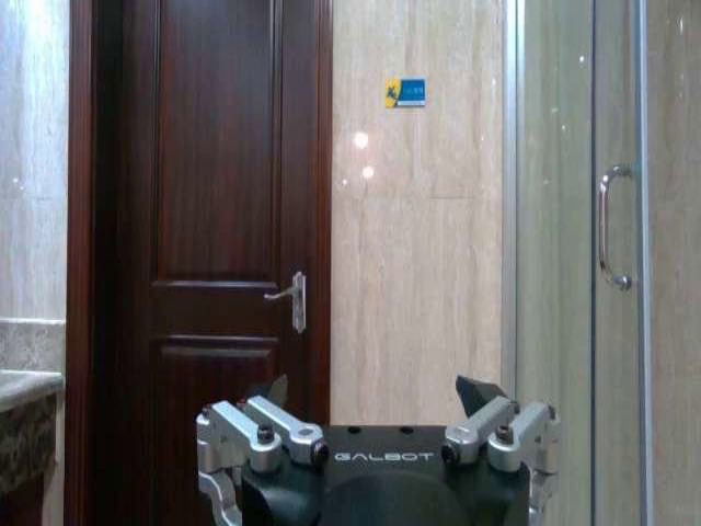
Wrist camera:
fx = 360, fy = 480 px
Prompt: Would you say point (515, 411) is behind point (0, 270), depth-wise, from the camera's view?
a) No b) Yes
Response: a

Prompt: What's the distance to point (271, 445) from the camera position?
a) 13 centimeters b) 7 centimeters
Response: a

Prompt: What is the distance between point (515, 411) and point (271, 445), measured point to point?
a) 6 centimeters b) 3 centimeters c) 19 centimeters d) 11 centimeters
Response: d

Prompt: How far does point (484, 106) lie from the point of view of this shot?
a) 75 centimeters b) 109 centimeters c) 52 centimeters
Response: b

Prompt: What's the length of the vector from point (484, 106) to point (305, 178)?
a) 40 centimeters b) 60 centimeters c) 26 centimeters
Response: b

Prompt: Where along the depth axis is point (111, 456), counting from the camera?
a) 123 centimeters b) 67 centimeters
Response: a

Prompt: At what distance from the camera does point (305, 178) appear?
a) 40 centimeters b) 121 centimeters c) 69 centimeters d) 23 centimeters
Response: b

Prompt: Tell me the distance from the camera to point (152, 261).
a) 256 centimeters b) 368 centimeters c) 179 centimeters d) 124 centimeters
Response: d

